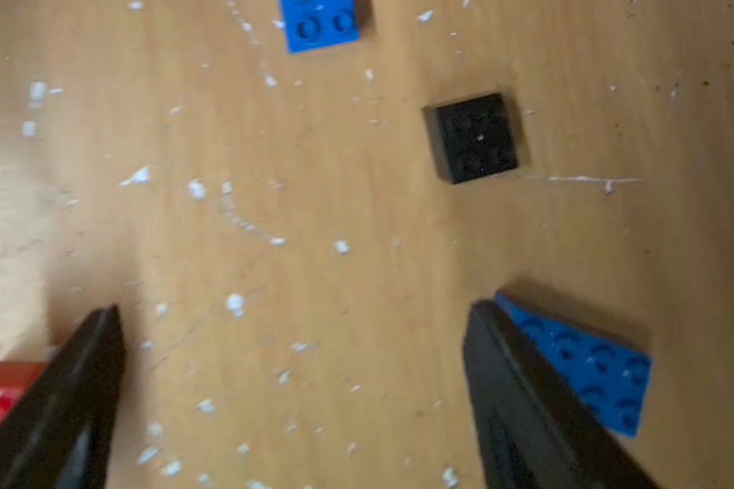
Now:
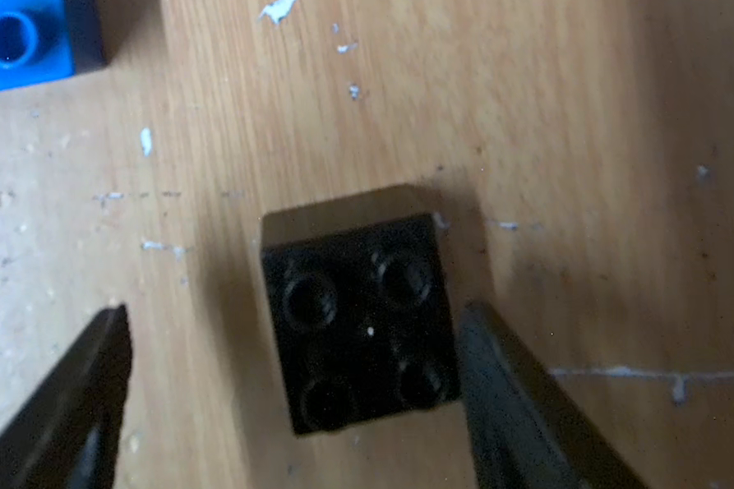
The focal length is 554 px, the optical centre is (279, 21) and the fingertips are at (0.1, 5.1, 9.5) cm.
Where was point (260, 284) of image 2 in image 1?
[420, 138]
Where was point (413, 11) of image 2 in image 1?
[483, 17]
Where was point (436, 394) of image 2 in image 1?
[506, 165]
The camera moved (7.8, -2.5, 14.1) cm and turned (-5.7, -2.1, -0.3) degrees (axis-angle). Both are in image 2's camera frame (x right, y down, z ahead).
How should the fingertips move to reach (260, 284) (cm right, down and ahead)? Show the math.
Match in image 1: (420, 138)
Lens distortion: small
Corrected for the turn = (420, 138) rotated by (5.7, 2.1, 0.3) degrees = (439, 83)
Disparity in y = 83 − 284 = -201 px
Pixels from centre = 83 − 21 = 62 px
Depth = (focal length × move down − pixels from centre × move ahead) / disparity = (554 × (-2.5) − 62 × 14.1) / (-201) = (-1385 − 874.2) / (-201) = -2259.2 / (-201) = 11.2 cm
Right of the camera ≈ -0.4 cm
Down from the camera ≈ 5.0 cm
Offset = (right, down, depth) − fingertips = (-0.4, 5.0, 11.2) − (0.1, 5.1, 9.5) = (-0.5, -0.1, 1.7) cm
Would the fingertips close on that exact spot? no
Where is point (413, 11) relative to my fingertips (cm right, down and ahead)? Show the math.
Match in image 1: (483, 17)
Lens distortion: small
Corrected for the turn = (483, 17) rotated by (5.7, 2.1, 0.3) degrees = (508, -38)
Disparity in x = 508 − 413 = 95 px
Pixels from centre = 508 − 279 = 229 px
Depth = (focal length × move right − pixels from centre × move ahead) / disparity = (554 × 7.8 − 229 × 14.1) / 95 = (4321.2 − 3228.9) / 95 = 1092.3 / 95 = 11.5 cm
Right of the camera = (x − centre x) × depth / focal length = (413 − 279) × 11.5 / 554 = 2.8 cm
Down from the camera = (y − centre y) × depth / focal length = (11 − 21) × 11.5 / 554 = -0.2 cm
Offset = (right, down, depth) − fingertips = (2.8, -0.2, 11.5) − (0.1, 5.1, 9.5) = (2.7, -5.3, 2.0) cm
Would the fingertips close on that exact spot? no
